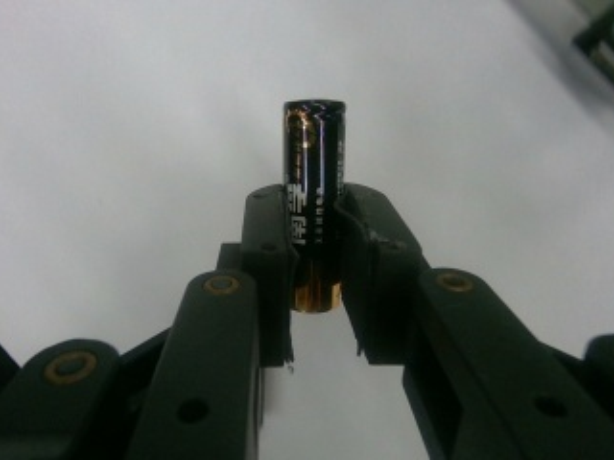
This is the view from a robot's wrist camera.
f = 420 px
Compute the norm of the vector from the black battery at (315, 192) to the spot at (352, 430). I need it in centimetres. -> Around 10.0 cm.
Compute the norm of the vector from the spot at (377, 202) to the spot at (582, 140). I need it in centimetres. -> Around 9.1 cm.
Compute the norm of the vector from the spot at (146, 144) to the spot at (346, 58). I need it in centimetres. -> Around 7.6 cm.
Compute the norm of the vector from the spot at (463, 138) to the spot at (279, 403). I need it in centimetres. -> Around 11.3 cm.
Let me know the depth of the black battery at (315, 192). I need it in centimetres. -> It's 9.4 cm away.
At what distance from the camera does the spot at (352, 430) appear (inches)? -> I'd say 6.0 in.
